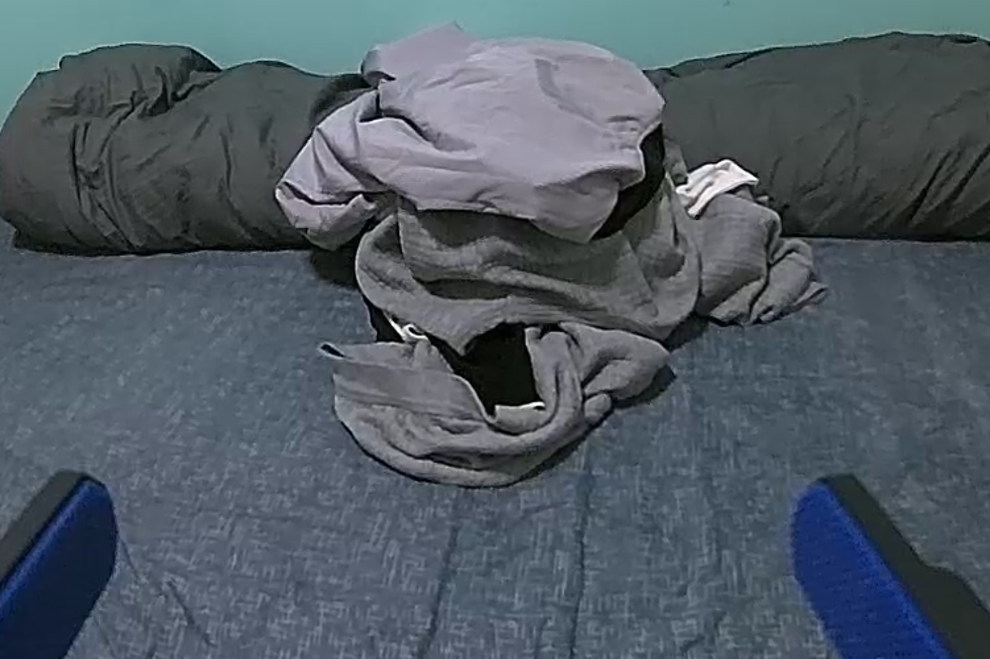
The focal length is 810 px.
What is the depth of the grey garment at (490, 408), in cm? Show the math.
Actual size ≈ 28.7 cm
Opposite edges: (341, 422), (635, 396)
Size in pixels = √((635 − 341)² + (422 − 396)²) = 295 px
Distance from the camera = focal length × actual size ÷ size in pixels = 810 × 28.7 ÷ 295 = 78.8 cm
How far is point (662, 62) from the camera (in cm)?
131.2
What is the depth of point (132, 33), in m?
1.421
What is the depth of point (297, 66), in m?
1.407
